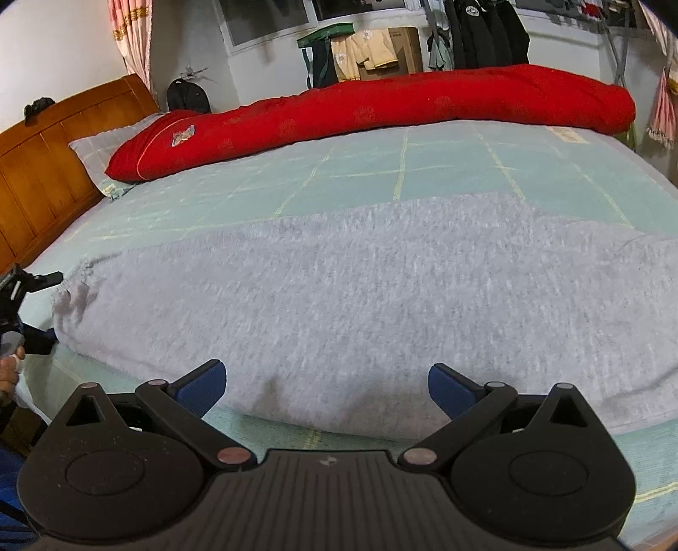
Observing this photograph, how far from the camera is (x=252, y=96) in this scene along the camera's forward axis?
7.411 ft

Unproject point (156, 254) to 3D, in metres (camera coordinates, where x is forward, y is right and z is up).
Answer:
(0.402, -0.254, 0.054)

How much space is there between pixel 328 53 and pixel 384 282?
186.0cm

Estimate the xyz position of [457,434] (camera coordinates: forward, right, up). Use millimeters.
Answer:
(64, 29, -33)

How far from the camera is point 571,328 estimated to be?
173 millimetres

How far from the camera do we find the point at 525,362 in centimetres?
16.8

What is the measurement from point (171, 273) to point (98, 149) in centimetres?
117.8

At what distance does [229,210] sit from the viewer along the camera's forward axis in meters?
0.485

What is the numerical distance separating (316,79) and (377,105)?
4.236 ft

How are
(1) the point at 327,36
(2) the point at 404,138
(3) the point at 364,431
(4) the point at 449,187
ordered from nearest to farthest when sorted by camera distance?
(3) the point at 364,431 → (4) the point at 449,187 → (2) the point at 404,138 → (1) the point at 327,36

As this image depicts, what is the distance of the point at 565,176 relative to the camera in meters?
0.355

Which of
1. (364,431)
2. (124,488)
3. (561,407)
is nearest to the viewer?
(124,488)

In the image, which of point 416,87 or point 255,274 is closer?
point 255,274

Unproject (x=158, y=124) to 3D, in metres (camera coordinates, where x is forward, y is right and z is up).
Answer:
(1.042, -0.735, 0.703)

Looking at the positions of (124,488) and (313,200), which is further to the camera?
(313,200)

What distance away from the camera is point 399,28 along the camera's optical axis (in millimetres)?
1312

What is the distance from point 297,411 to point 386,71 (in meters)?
1.906

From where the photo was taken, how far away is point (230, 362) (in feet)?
0.742

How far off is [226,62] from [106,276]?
8.492ft

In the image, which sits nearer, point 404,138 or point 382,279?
point 382,279

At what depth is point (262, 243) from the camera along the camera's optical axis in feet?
1.132

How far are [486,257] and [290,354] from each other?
0.177 metres

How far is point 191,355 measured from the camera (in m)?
0.239
